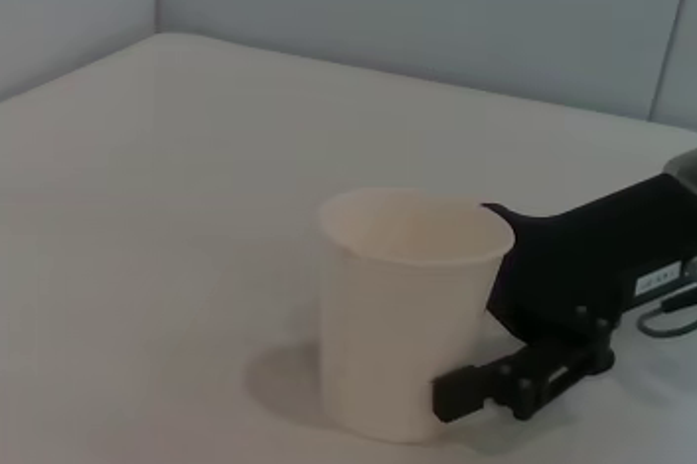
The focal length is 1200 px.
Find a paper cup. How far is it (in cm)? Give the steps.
Position in the image: (399, 310)
Endpoints: (414, 190), (414, 441)
Size in pixels = 441 − 190 = 251 px
Physical size ≈ 9.5 cm
Distance = focal length × physical size ÷ size in pixels = 1200 × 9.5 ÷ 251 = 45.4 cm
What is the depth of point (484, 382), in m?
0.44
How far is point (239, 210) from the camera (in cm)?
64.9
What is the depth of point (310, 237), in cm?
62.6
